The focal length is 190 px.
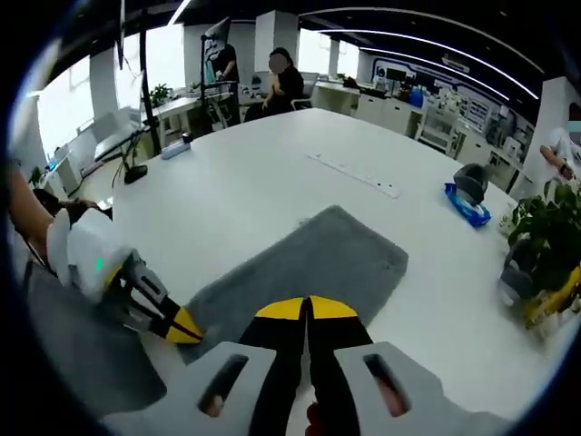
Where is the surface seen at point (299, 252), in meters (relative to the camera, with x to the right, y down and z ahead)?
(-0.002, 0.058, 0.281)

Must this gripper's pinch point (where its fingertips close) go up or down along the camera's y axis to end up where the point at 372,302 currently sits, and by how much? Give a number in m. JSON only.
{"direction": "down", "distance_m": 0.066}

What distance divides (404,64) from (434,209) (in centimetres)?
657.4

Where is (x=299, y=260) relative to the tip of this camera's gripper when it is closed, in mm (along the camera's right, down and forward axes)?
(-13, 13, 143)

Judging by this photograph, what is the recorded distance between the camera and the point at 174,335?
0.15m

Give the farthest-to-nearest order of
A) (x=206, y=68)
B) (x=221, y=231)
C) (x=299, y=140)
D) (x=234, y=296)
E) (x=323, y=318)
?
(x=206, y=68)
(x=299, y=140)
(x=221, y=231)
(x=234, y=296)
(x=323, y=318)

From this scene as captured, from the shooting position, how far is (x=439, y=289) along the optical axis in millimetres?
240

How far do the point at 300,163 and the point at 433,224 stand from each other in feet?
1.24

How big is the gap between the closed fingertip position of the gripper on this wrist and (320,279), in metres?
0.13

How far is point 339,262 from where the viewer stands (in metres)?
0.27

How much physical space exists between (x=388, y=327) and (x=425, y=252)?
168 mm

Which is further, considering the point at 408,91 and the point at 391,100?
the point at 408,91

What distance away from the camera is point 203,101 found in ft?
5.01

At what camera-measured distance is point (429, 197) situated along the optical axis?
43.4cm

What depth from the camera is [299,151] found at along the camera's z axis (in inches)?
22.80

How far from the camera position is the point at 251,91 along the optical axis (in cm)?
326.8

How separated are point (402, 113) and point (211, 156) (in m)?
2.47

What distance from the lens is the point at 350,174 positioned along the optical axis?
1.588 feet

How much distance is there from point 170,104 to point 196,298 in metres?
2.83

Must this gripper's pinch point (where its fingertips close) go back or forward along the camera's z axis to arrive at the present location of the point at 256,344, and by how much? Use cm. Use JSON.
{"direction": "back", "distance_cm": 6.8}

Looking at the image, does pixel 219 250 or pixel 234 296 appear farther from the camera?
pixel 219 250

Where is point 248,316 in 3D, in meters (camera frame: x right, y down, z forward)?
(-0.063, 0.125, 0.202)

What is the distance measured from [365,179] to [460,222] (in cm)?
28.8

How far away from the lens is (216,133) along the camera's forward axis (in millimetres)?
711

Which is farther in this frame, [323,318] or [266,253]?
[266,253]

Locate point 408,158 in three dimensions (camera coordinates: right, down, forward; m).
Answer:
(0.404, -0.203, 0.613)

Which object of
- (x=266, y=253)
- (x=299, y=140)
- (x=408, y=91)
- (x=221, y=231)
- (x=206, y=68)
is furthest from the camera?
(x=408, y=91)
